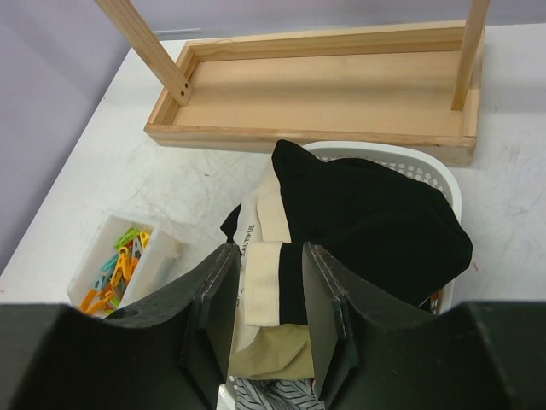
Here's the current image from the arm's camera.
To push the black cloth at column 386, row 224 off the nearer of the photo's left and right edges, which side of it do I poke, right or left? left
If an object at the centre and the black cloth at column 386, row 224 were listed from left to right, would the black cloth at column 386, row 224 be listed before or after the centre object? after
